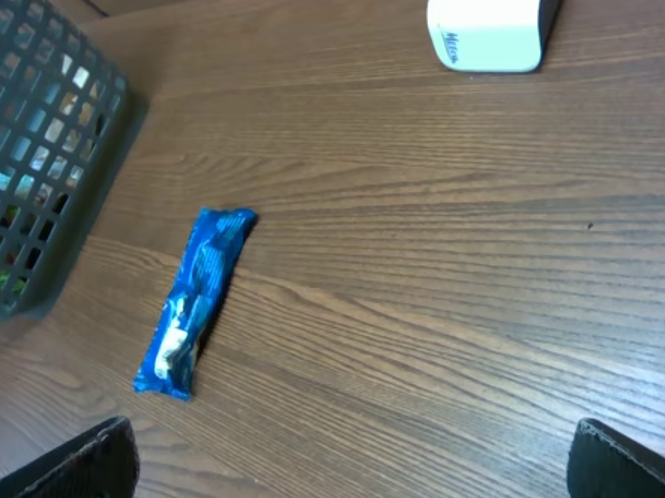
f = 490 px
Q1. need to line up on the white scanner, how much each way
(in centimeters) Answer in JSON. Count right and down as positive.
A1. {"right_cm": 10.3, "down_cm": -8.1}

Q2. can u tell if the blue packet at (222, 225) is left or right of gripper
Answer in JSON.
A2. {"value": "left"}

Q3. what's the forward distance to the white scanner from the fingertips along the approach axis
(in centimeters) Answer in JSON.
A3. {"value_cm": 33.5}

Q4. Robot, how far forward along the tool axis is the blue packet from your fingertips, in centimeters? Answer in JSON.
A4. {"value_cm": 37.6}

